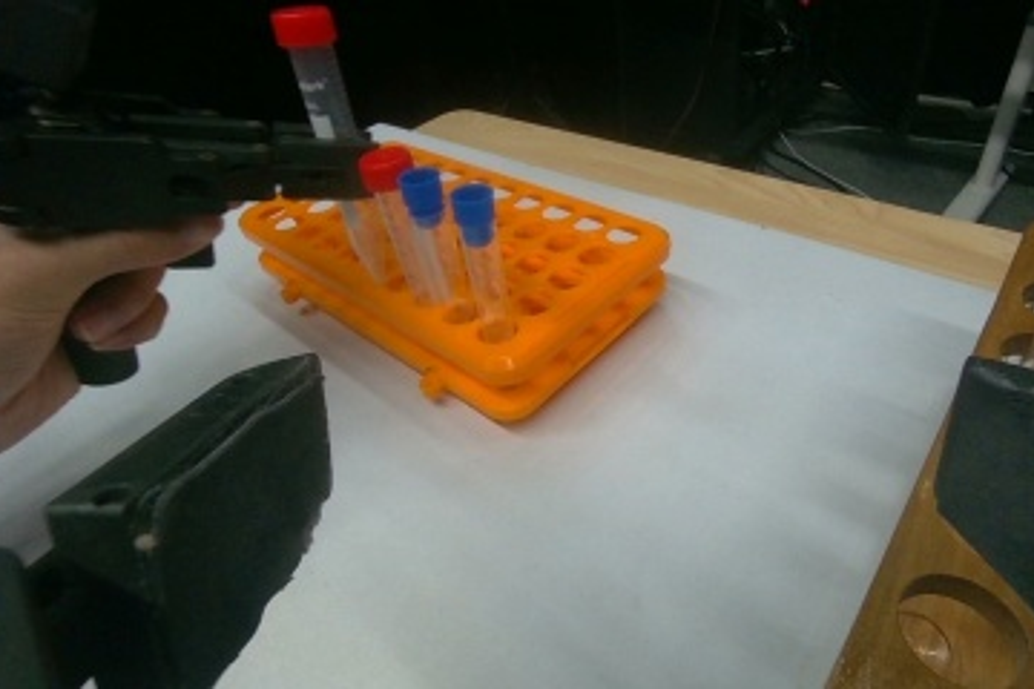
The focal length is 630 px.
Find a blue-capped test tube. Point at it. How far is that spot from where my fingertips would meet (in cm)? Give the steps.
Where the fingertips would meet: at (617, 380), depth ≈ 11.2 cm
Blue-capped test tube: at (472, 205), depth ≈ 22.3 cm
Ahead = object depth − fingertip depth = 22.3 − 11.2 = 11.1 cm
Right of the fingertips ≈ -4.3 cm
Down from the fingertips ≈ -5.6 cm
Distance = √(ahead² + right² + down²) = √(11.1² + (-4.3)² + (-5.6)²) = 13.2 cm
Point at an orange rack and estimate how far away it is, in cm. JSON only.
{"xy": [584, 251], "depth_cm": 30.7}
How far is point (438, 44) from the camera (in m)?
1.420
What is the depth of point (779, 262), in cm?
36.0
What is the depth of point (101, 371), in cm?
25.4
